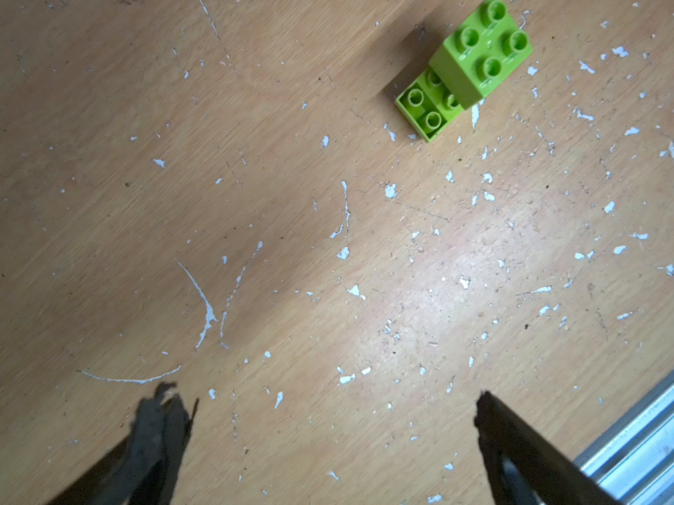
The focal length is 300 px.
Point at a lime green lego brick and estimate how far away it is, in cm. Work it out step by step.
Position in the image: (486, 49)
Edge pixels: (458, 29), (506, 77)
Size in pixels = √((506 - 458)² + (77 - 29)²) = 68 px
Actual size ≈ 3.1 cm
Depth = focal length · actual size / size in pixels = 300 · 3.1 / 68 = 13.7 cm
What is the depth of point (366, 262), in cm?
20.3
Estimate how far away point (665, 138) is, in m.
0.205
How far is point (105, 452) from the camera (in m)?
0.208
